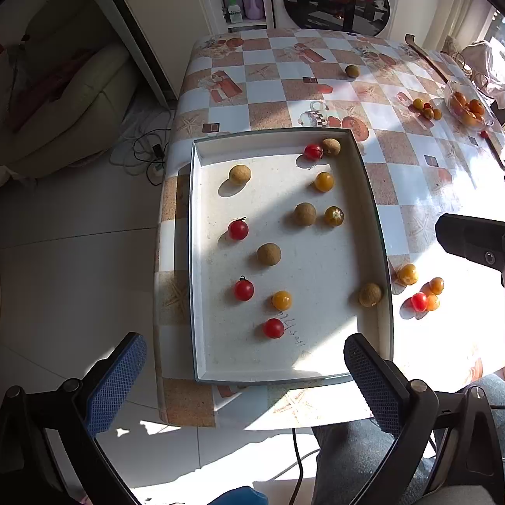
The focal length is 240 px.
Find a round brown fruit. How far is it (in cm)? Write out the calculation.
Position in the image: (269, 253)
Edges: (257, 254), (281, 254)
Apparent span = 281 − 257 = 24 px
Physical span ≈ 2.5 cm
Depth = focal length × physical span / apparent span = 240 × 2.5 / 24 = 25.0 cm
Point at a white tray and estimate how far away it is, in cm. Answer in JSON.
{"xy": [325, 263], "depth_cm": 26.1}
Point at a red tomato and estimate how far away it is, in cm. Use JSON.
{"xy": [273, 326], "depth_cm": 24.1}
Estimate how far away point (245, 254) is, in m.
0.275
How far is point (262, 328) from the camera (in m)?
0.258
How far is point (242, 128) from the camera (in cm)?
31.6
